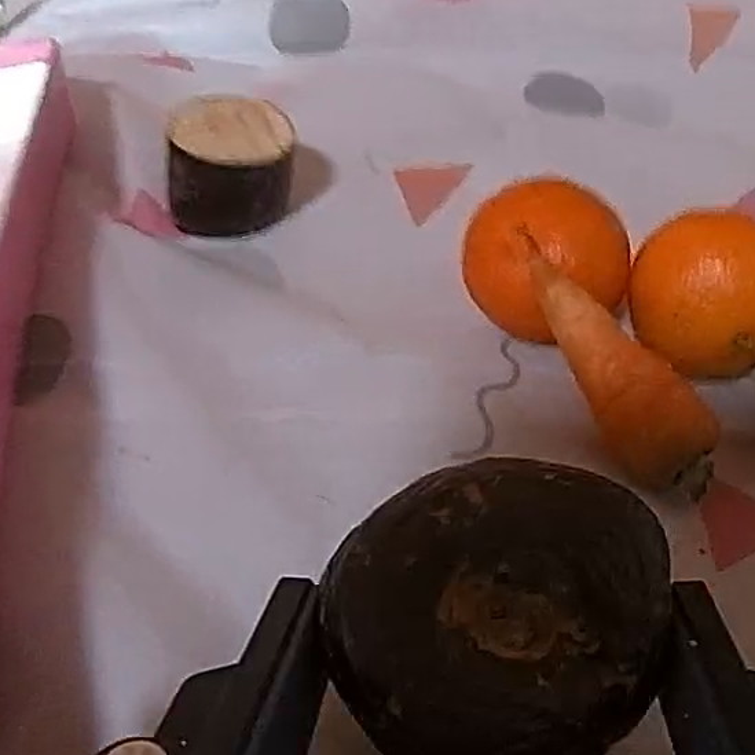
If the dark fuzzy fruit at (498, 611) slid into the carrot, which way would the carrot get knocked from the camera's view, right or left?
Right.
If a cover slid in from the right edge of the image, would the dark fuzzy fruit at (498, 611) be hidden before or after the carrot?
After.
Which would a tape measure from the camera show a bigger reading for, the carrot or the dark fuzzy fruit at (498, 611)?
The carrot.
Under the convention that brightness falls off with distance from the lens in a depth image, which object shows up more brightly, the carrot or the dark fuzzy fruit at (498, 611)?
The dark fuzzy fruit.
If this picture were rotated 90 degrees clockwise, which of the dark fuzzy fruit at (498, 611) or the carrot would be further left?
The dark fuzzy fruit.
